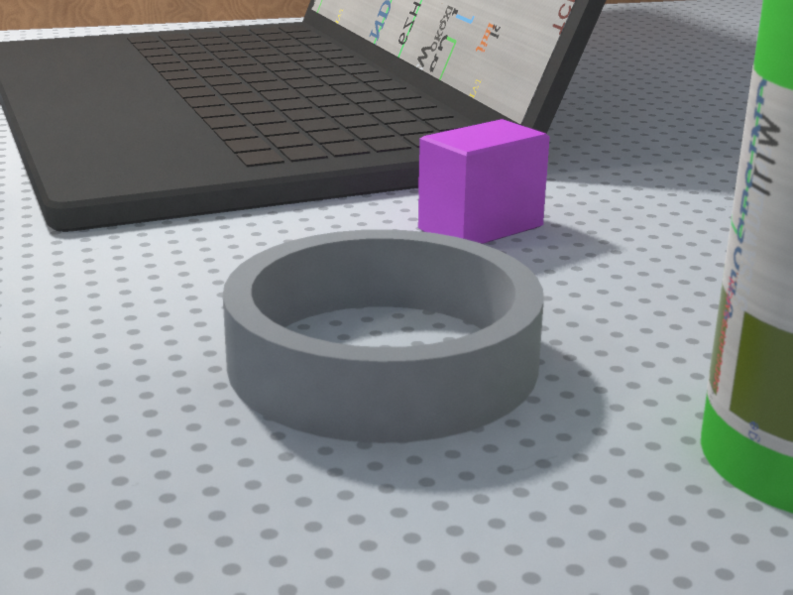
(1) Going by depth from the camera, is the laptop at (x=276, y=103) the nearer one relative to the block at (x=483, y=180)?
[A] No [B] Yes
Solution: [A]
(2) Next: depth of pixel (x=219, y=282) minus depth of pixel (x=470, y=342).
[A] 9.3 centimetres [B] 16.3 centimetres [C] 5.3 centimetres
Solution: [A]
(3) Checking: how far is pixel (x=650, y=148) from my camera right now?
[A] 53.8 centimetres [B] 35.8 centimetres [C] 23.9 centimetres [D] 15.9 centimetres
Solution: [A]
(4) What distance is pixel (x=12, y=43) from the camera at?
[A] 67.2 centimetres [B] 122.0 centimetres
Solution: [A]
